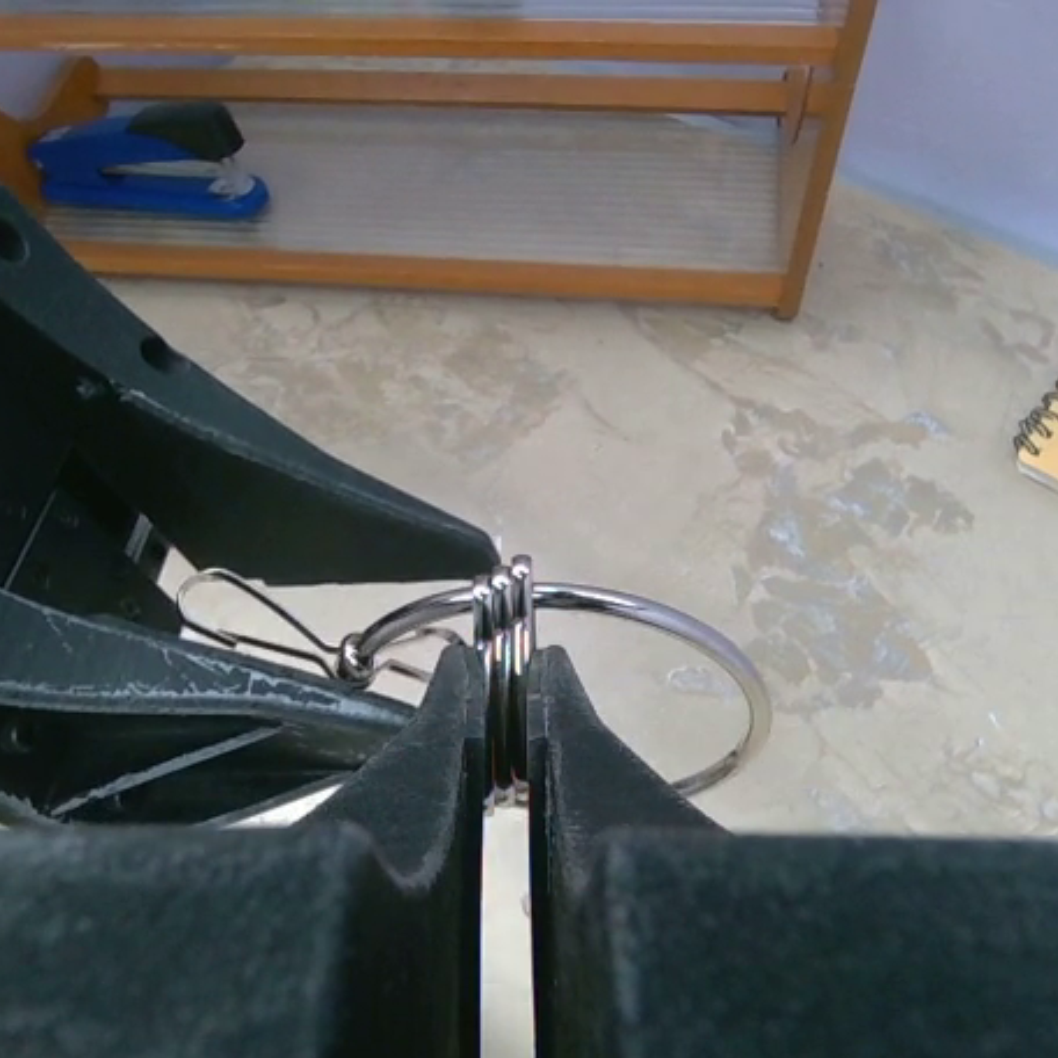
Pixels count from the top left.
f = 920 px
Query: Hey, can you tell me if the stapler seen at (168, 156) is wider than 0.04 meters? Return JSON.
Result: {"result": true}
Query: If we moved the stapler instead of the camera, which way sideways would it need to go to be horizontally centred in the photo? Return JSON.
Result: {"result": "right"}
